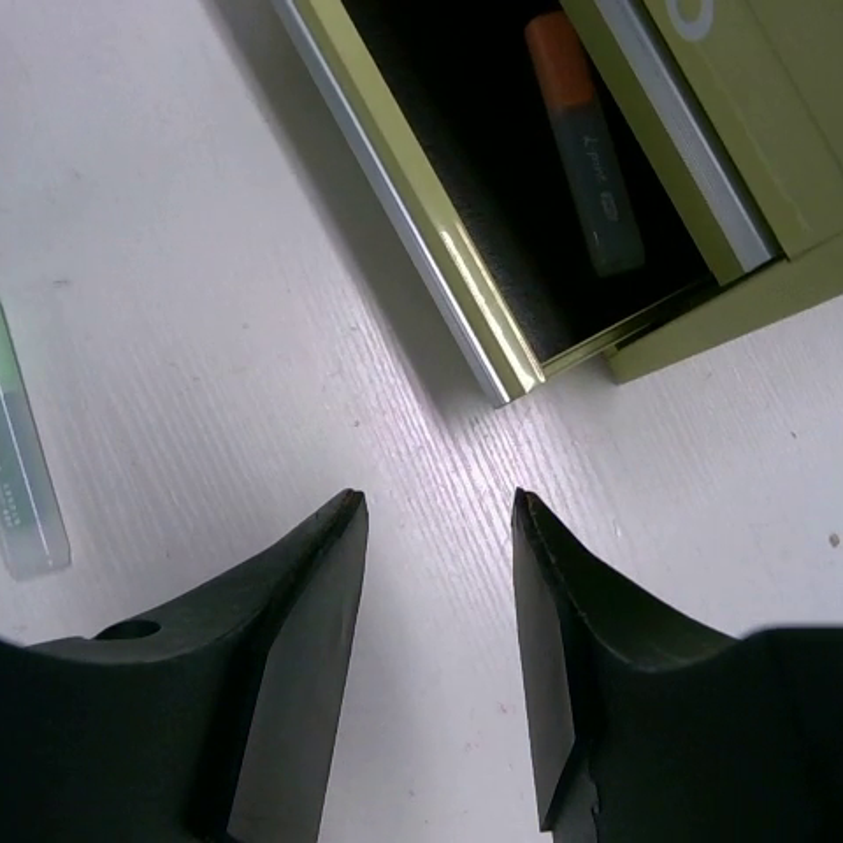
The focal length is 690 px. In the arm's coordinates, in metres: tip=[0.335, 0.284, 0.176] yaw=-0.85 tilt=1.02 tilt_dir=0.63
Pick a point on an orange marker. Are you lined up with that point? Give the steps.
Orange marker: at (582, 137)
Where the gripper would land if lowered straight down: (396, 514)
Offset right in the image ~ 0.071 m
Offset up in the image ~ 0.158 m
Image right, in the arm's axes = (cos(yaw), sin(yaw)) = (cos(-0.85), sin(-0.85)) = (0.660, -0.751)
Image up, in the arm's axes = (-sin(yaw), cos(yaw)) = (0.751, 0.660)
Move = offset right * image right + offset up * image up = 0.071 * (0.660, -0.751) + 0.158 * (0.751, 0.660) = (0.166, 0.051) m
Target = tip + move = (0.335, 0.284) + (0.166, 0.051) = (0.501, 0.335) m
Distance to move = sqrt(0.166**2 + 0.051**2) = 0.174 m
Lined up (within 0.02 m)? 0.174 >= 0.02, so no
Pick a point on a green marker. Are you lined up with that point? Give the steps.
Green marker: at (2, 431)
Where the gripper would land if lowered straight down: (396, 514)
Offset right in the image ~ -0.158 m
Offset up in the image ~ 0.031 m
Image right, in the arm's axes = (cos(yaw), sin(yaw)) = (cos(-0.85), sin(-0.85)) = (0.660, -0.751)
Image up, in the arm's axes = (-sin(yaw), cos(yaw)) = (0.751, 0.660)
Move = offset right * image right + offset up * image up = -0.158 * (0.660, -0.751) + 0.031 * (0.751, 0.660) = (-0.081, 0.139) m
Target = tip + move = (0.335, 0.284) + (-0.081, 0.139) = (0.254, 0.423) m
Distance to move = sqrt((-0.081)**2 + 0.139**2) = 0.161 m
Lined up (within 0.02 m)? 0.161 >= 0.02, so no
